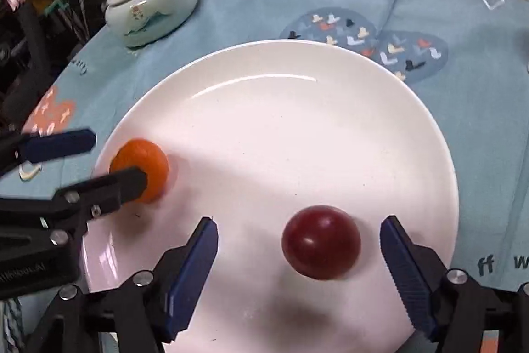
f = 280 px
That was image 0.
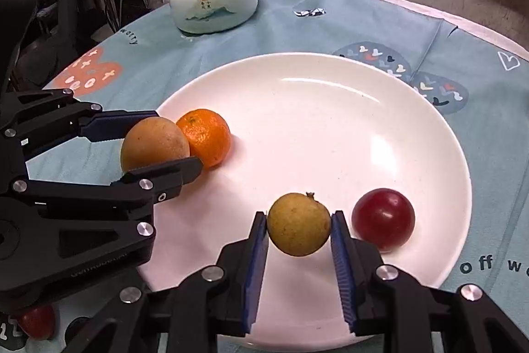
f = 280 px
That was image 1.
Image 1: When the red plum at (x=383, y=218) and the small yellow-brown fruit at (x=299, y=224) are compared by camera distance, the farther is the red plum.
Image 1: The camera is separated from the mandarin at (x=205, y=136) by 7.6 inches.
